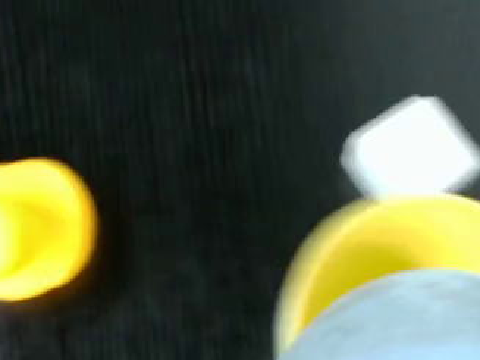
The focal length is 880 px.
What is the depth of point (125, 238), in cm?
34.3
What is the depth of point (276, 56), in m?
0.366
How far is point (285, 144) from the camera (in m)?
0.359
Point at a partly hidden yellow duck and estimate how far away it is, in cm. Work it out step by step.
Position in the image: (15, 243)
Endpoints: (6, 163), (21, 300)
Apparent size = √((21 - 6)² + (300 - 163)²) = 138 px
Real size ≈ 5.2 cm
Distance from the camera = focal length × real size / apparent size = 880 × 5.2 / 138 = 33.2 cm
